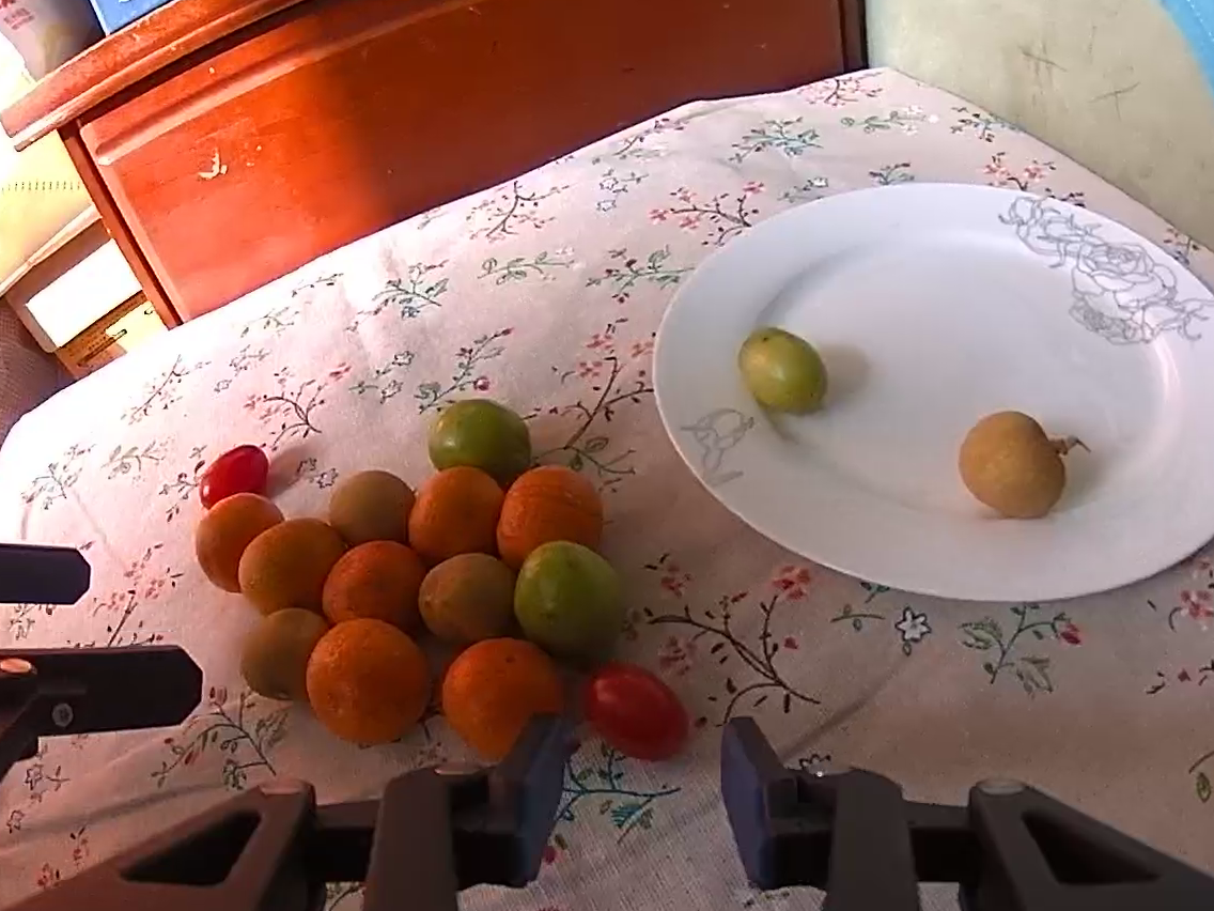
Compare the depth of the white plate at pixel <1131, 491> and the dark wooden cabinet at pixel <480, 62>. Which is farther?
The farther one is the dark wooden cabinet.
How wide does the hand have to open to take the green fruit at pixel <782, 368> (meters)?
It measures about 0.025 m.
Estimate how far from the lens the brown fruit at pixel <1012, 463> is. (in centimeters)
It's 18.4 cm away.
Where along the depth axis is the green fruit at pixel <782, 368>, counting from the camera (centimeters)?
It's 22.7 cm away.
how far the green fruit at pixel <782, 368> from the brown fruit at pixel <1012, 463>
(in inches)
~2.9 in
